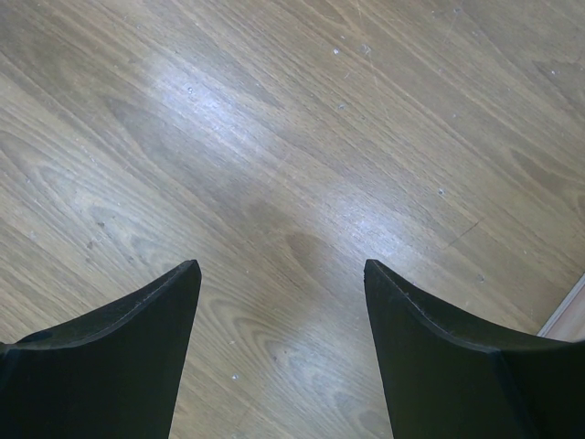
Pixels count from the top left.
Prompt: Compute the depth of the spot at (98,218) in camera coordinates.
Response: 9.7 inches

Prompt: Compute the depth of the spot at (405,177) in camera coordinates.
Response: 9.8 inches

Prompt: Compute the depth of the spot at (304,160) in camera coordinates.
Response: 9.7 inches

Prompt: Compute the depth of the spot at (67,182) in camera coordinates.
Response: 9.7 inches

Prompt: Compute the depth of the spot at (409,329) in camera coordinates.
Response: 3.6 inches

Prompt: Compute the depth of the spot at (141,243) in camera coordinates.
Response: 9.8 inches

